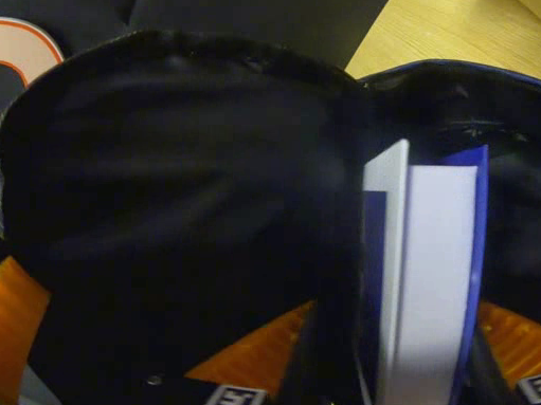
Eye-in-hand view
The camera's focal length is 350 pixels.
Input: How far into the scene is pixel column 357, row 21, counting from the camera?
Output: 38.9 centimeters
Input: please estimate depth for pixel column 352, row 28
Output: 39.4 centimeters
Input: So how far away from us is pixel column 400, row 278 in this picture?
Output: 7.9 centimeters
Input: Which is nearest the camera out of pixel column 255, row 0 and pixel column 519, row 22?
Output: pixel column 519, row 22
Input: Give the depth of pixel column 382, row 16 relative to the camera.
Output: 38.3 centimeters
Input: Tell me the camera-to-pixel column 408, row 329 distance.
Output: 8.0 centimeters
